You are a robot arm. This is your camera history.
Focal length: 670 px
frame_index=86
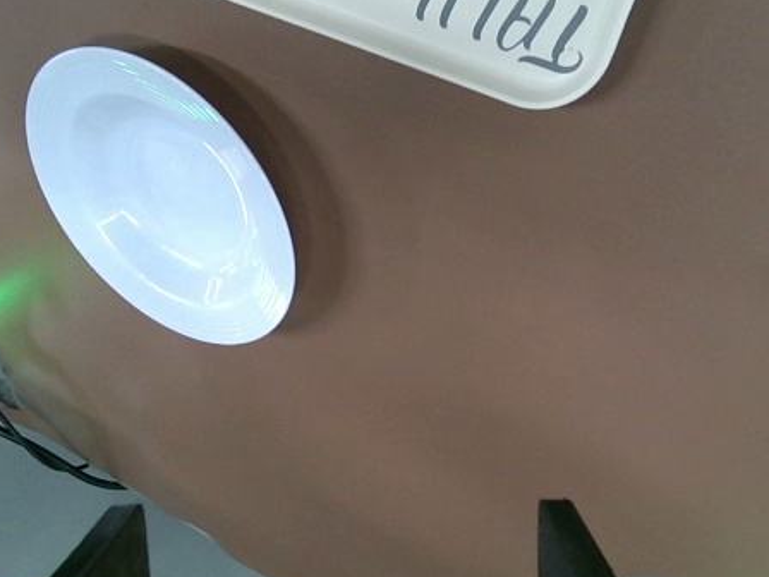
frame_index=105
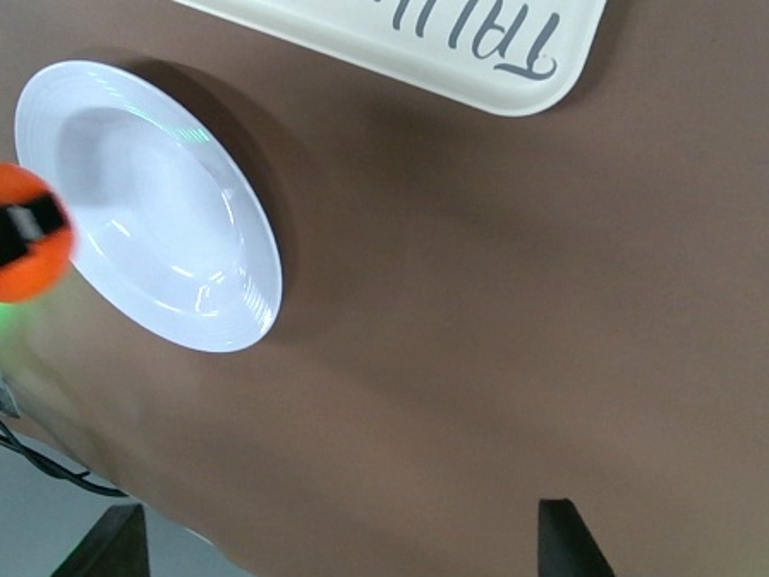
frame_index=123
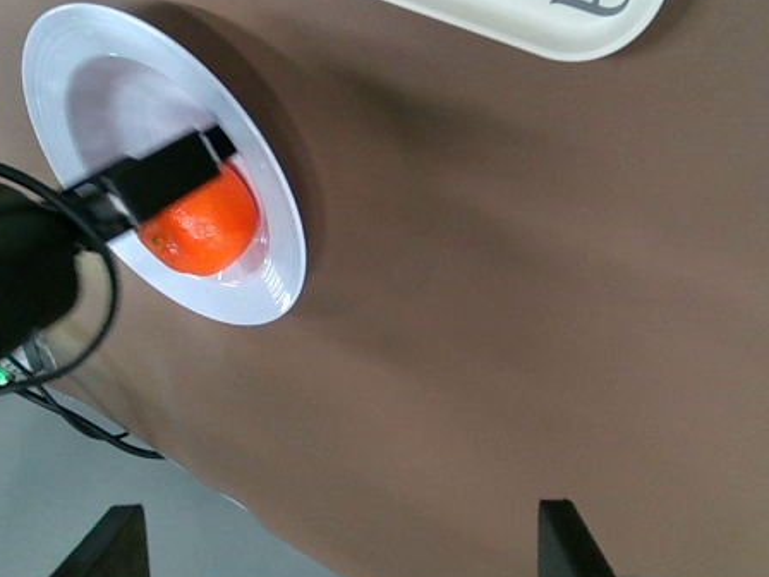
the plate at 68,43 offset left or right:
Left 16.6 cm
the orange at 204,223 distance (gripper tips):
24.9 cm
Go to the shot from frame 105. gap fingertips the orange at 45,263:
25.1 cm
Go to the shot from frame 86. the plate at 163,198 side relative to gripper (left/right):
Left
